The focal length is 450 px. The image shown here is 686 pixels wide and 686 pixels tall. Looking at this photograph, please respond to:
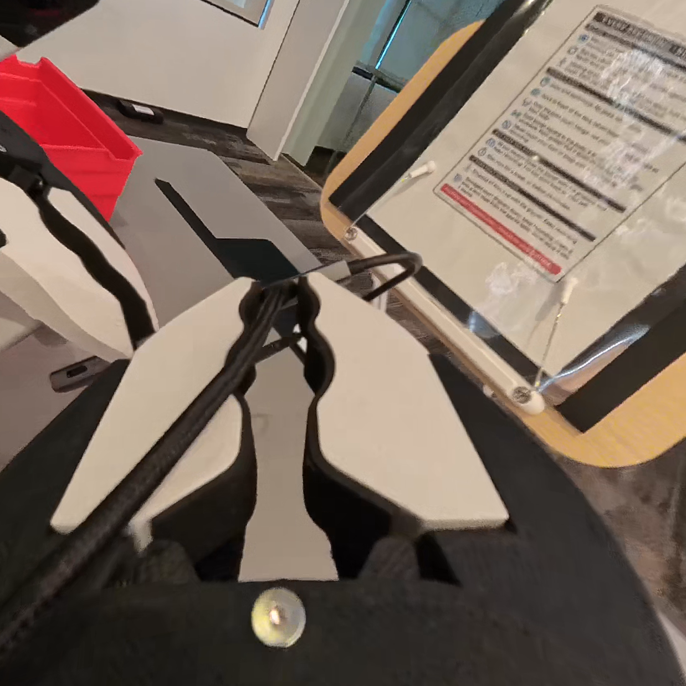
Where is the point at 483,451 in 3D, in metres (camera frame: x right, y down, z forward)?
(0.022, 0.017, 0.080)

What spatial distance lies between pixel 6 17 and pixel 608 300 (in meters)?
0.380

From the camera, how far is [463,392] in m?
0.091

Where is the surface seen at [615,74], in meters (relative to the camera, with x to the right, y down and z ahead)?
(0.197, -0.201, 0.344)

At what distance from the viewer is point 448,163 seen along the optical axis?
1.284 ft

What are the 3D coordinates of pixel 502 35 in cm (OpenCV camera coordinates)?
(13.2, -26.3, 37.8)

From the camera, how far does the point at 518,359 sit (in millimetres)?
354

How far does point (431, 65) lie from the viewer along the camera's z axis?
406mm

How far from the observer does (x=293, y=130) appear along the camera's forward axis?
345.9 centimetres

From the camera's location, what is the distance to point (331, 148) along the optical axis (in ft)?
13.957

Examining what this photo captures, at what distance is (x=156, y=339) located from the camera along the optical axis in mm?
96

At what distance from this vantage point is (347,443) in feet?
0.257

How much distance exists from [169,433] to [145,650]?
0.106 ft

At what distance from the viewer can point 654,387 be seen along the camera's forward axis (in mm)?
327
